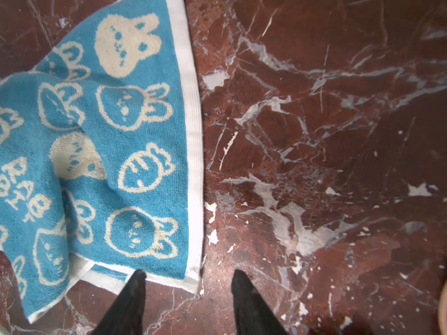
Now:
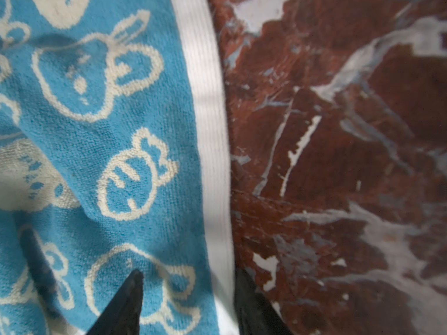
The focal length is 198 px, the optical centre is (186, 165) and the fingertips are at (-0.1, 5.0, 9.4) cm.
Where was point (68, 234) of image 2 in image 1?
[96, 194]
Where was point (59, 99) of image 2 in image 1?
[108, 114]
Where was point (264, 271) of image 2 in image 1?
[209, 212]
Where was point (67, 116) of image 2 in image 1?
[110, 124]
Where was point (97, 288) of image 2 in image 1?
[113, 228]
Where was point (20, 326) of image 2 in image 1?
[57, 250]
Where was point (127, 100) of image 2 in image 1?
[148, 125]
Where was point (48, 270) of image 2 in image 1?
[74, 219]
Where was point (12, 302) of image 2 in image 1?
[55, 234]
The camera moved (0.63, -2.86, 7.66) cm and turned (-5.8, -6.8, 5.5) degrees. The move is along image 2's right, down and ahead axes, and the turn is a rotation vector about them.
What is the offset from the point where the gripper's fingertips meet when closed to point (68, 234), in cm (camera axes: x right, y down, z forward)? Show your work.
In image 1: (96, 194)
Lens distortion: small
Without the rotation = (96, 194) rotated by (5.8, 6.8, -5.5) degrees = (126, 180)
Parallax in x = 126 - 68 = 58 px
Pixels from centre = 126 - 186 = -60 px
Depth = (focal length · move right - pixels from centre · move ahead) / parallax = (198 · 0.63 - (-60) · 7.66) / 58 = (124.74 - (-459.6)) / 58 = 584.34 / 58 = 10.1 cm
Right of the camera ≈ -6.0 cm
Down from the camera ≈ 3.3 cm
Offset = (right, down, depth) - fingertips = (-6.0, 3.3, 10.1) - (-0.1, 5.0, 9.4) = (-5.9, -1.7, 0.7) cm
Is that point where the fingertips would close? no
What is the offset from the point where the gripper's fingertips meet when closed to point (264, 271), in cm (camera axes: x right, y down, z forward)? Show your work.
In image 1: (209, 212)
Lens distortion: small
Without the rotation = (209, 212) rotated by (5.8, 6.8, -5.5) degrees = (236, 189)
Parallax in y = 189 - 271 = -82 px
Pixels from centre = 189 - 165 = 24 px
Depth = (focal length · move down - pixels from centre · move ahead) / parallax = (198 · (-2.86) - 24 · 7.66) / (-82) = (-566.28 - 183.84) / (-82) = -750.12 / (-82) = 9.1 cm
Right of the camera ≈ 3.6 cm
Down from the camera ≈ 4.6 cm
Offset = (right, down, depth) - fingertips = (3.6, 4.6, 9.1) - (-0.1, 5.0, 9.4) = (3.7, -0.4, -0.3) cm
Is that point where the fingertips would close? maybe
